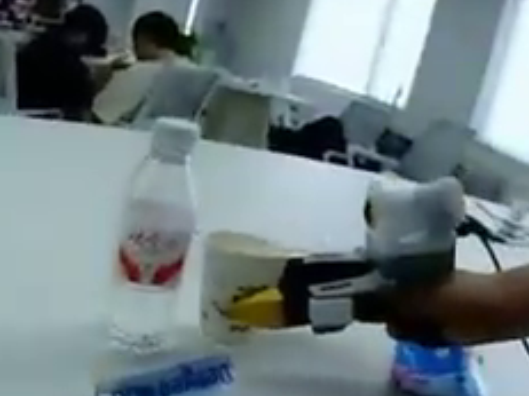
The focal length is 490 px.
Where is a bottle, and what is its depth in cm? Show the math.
Pixel: (159, 220)
Endpoints: (123, 227), (190, 242)
Apparent size = sqrt((190 - 123)^2 + (242 - 227)^2) = 69 px
True size ≈ 4.8 cm
Distance = focal length * true size / apparent size = 490 * 4.8 / 69 = 34.1 cm
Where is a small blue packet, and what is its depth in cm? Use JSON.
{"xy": [445, 376], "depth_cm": 38.6}
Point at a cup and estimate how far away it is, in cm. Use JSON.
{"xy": [241, 262], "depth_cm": 37.3}
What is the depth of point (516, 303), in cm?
30.9
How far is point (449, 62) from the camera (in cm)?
282.2
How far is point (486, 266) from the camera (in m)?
0.844
